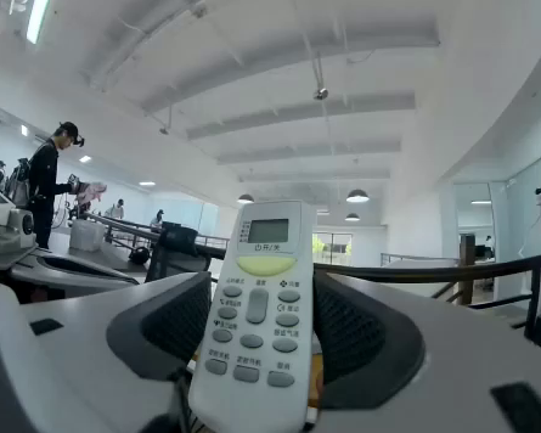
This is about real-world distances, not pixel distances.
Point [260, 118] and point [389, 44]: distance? ~2.90m
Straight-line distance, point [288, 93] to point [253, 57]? ~1.03m
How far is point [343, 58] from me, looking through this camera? ~1.84m
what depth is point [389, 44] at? ~1.50m
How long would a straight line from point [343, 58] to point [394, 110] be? ~1.68m
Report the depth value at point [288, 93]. ~2.98m
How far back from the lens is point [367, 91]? ~2.67m
